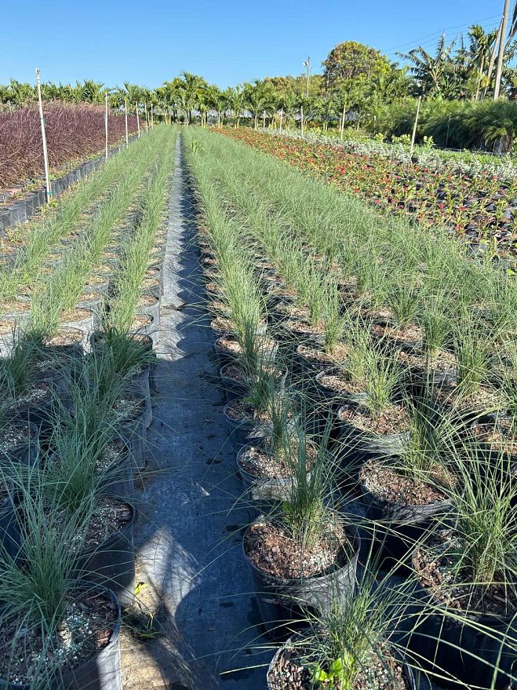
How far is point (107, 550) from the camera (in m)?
1.933
